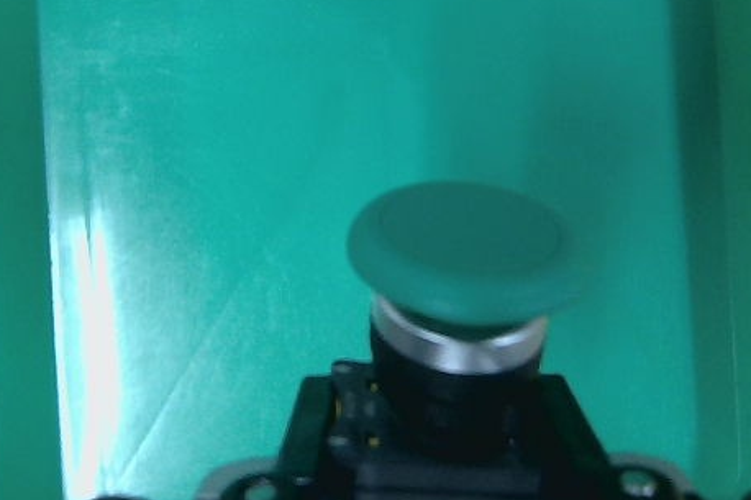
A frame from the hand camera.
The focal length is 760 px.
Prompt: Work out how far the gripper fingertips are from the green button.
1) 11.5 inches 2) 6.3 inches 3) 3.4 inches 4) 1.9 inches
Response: 4) 1.9 inches

